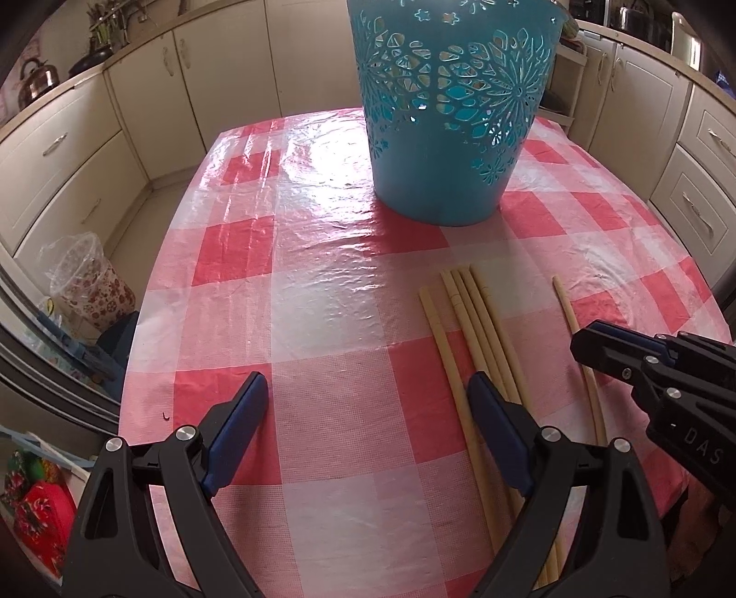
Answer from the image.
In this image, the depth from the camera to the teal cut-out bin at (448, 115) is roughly 4.5 in.
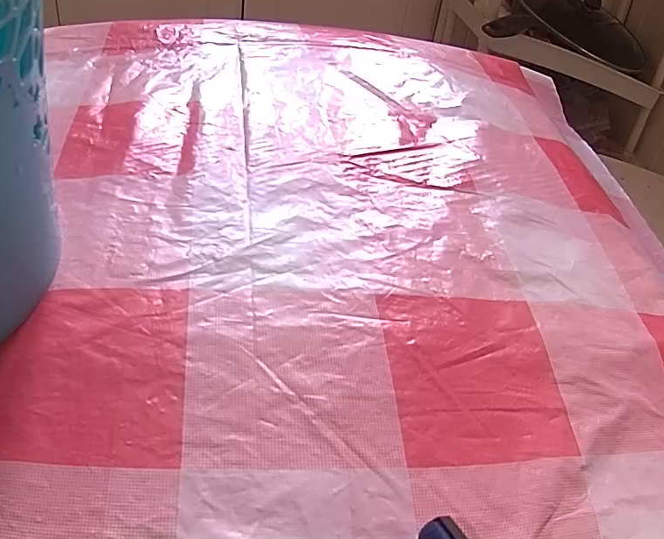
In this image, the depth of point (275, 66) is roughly 10.4 in.
